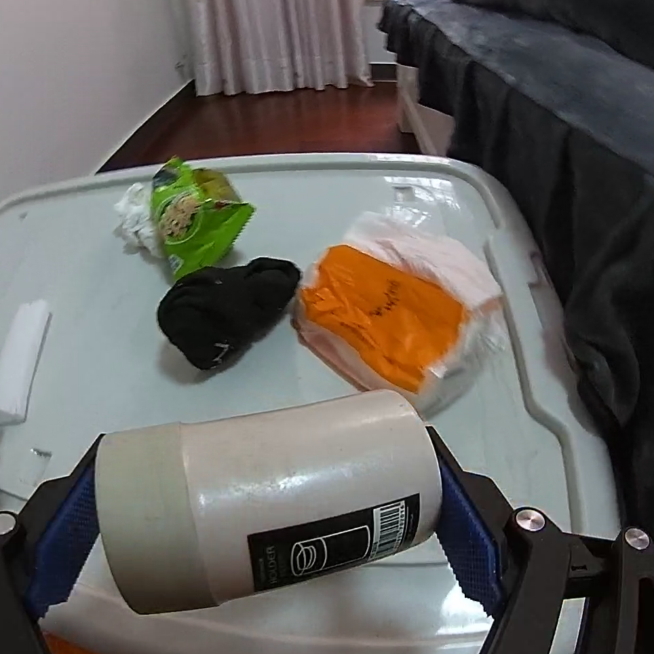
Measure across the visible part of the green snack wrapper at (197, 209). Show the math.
True size ≈ 6.9 cm
Edge pixels: (155, 226), (238, 195)
Size in the image = √((238 − 155)² + (226 − 195)²) = 89 px
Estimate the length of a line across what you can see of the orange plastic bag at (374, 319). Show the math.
True size ≈ 5.5 cm
Edge pixels: (352, 349), (410, 273)
Size in the image = √((410 − 352)² + (349 − 273)²) = 96 px
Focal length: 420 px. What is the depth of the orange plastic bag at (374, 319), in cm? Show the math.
Depth = focal length × true size / size in the image = 420 × 5.5 / 96 = 24.1 cm
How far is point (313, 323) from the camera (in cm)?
25.4
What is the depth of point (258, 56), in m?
1.61
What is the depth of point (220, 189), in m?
0.32
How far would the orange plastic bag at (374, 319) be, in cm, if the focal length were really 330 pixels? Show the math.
Depth = focal length × true size / size in the image = 330 × 5.5 / 96 = 18.9 cm
